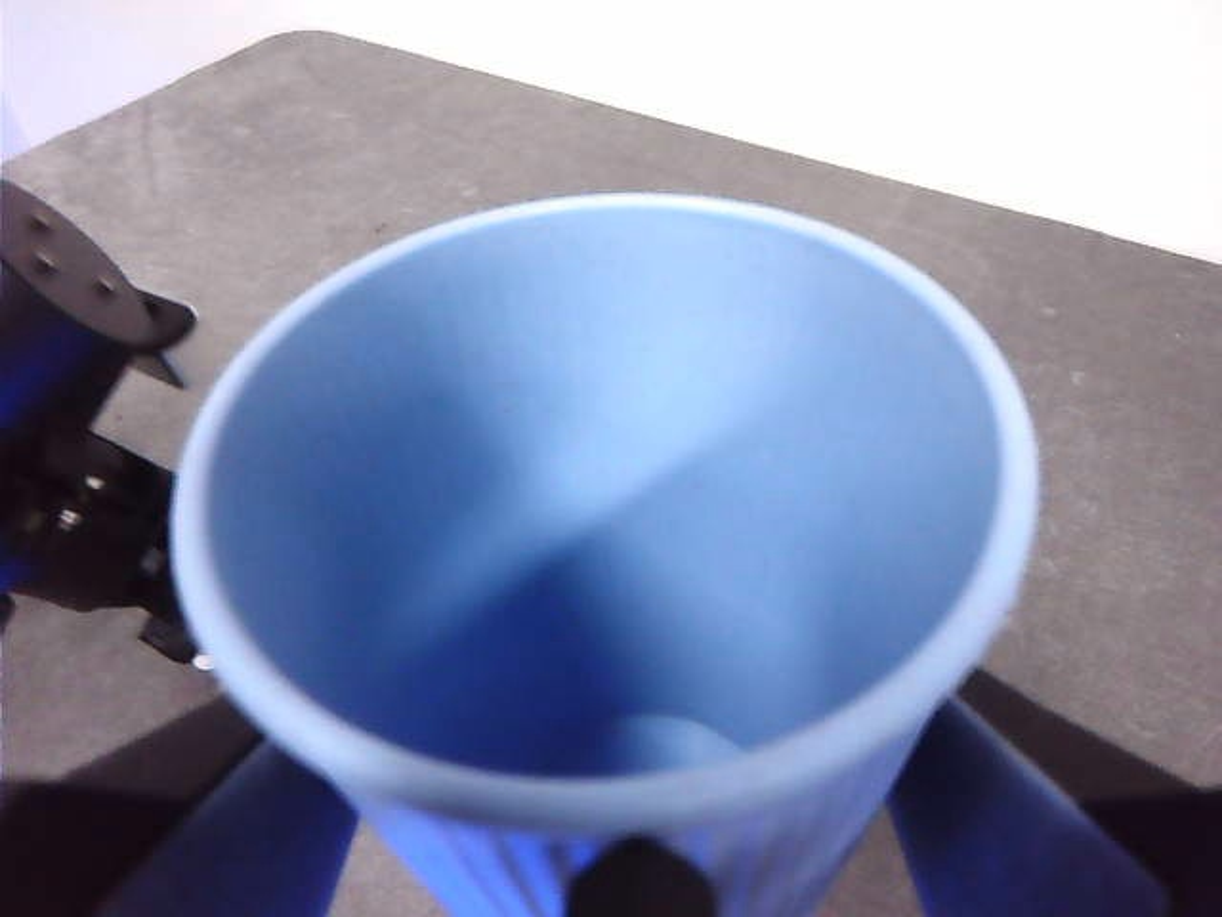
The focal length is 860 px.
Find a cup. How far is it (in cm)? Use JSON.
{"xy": [604, 520], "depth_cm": 13.9}
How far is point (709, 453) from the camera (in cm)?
12.8
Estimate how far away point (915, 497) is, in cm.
9.8
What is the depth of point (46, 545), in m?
0.308
